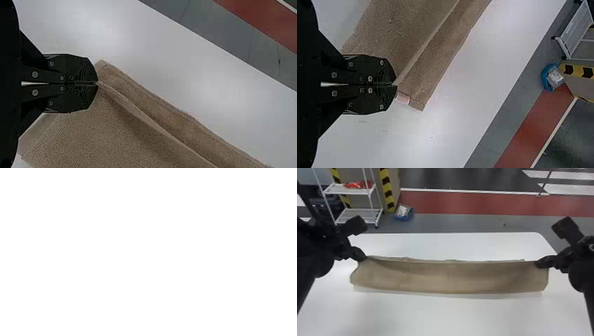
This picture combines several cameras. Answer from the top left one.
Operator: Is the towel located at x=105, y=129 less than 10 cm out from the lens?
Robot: no
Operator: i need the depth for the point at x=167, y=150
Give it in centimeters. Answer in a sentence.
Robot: The point at x=167, y=150 has a depth from the camera of 24.2 cm.
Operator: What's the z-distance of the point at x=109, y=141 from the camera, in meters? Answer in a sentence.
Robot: The estimated depth of the point at x=109, y=141 from the camera is 0.225 m.
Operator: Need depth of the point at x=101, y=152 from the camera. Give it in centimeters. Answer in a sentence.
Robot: Seen from the camera, the point at x=101, y=152 lies at a depth of 21.6 cm.
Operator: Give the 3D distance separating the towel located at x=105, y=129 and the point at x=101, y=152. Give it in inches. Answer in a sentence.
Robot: The vector from the towel located at x=105, y=129 to the point at x=101, y=152 has a length of 1.3 in.
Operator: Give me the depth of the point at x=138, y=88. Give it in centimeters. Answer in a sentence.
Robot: In camera coordinates, the point at x=138, y=88 has a depth of 27.0 cm.
